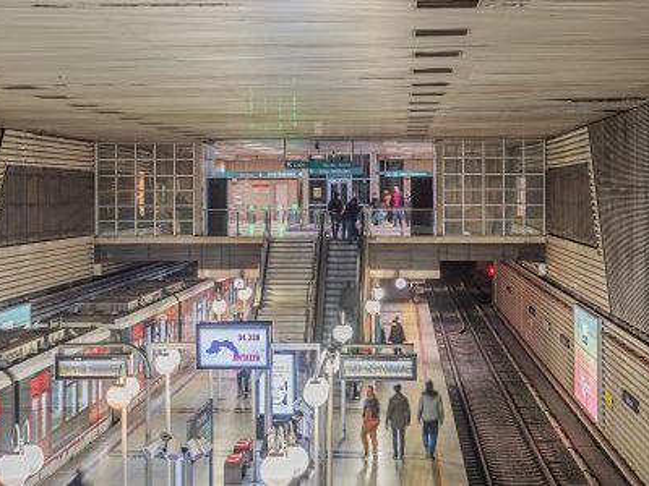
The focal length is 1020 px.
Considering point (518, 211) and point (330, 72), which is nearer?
point (330, 72)

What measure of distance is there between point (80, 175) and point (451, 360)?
39.9 ft

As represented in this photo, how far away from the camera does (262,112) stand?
17.6 meters

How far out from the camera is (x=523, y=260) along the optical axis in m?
27.0

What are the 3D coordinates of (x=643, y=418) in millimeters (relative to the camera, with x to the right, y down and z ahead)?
(5020, 2773, 16204)

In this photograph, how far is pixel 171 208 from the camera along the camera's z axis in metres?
28.3

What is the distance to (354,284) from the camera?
25.1 meters

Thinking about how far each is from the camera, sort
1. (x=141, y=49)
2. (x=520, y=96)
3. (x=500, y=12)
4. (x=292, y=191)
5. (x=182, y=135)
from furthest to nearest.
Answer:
(x=292, y=191) > (x=182, y=135) > (x=520, y=96) > (x=141, y=49) > (x=500, y=12)

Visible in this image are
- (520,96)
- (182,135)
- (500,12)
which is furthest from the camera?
(182,135)

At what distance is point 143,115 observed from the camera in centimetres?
1815

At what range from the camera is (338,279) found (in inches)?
1018

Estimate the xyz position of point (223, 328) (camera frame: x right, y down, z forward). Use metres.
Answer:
(-1.39, 1.17, 13.98)

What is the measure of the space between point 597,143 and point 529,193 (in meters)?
7.58

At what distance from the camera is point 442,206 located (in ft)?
91.3

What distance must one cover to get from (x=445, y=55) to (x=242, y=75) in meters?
2.62

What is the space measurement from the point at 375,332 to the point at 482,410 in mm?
5365

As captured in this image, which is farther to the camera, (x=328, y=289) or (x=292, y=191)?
(x=292, y=191)

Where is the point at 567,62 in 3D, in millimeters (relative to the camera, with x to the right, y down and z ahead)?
(2569, -1917, 10878)

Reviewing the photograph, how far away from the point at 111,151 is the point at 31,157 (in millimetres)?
5522

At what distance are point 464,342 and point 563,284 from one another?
34.6ft

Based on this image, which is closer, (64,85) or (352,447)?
(64,85)

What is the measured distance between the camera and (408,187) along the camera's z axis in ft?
159

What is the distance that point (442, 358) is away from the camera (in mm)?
30889
